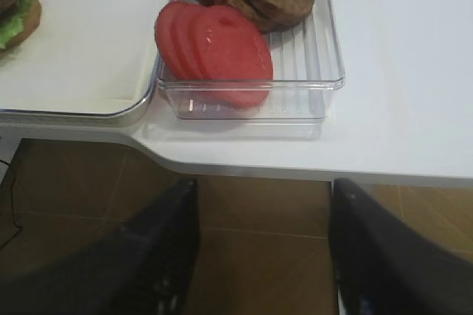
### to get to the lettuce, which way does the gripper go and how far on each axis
left: 21.1 cm, up: 2.0 cm, forward: 24.4 cm

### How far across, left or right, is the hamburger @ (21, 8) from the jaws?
left: 21.0 cm

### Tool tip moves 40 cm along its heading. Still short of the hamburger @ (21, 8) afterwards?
no

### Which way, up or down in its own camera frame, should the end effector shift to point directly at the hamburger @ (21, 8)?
up

